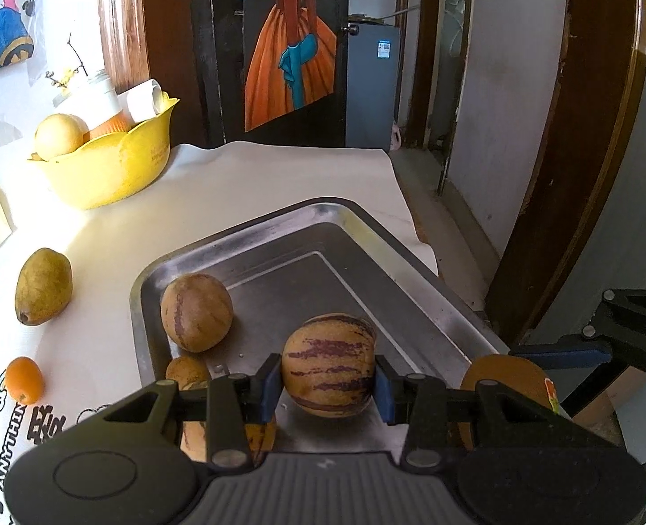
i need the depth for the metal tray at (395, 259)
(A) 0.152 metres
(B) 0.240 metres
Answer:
B
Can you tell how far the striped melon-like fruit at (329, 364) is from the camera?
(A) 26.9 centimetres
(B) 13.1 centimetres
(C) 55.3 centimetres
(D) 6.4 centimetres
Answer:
B
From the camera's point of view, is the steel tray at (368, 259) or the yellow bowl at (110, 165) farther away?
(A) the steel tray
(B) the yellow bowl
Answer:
B
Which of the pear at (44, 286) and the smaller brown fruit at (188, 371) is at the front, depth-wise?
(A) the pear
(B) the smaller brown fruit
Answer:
B
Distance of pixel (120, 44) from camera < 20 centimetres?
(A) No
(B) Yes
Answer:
A
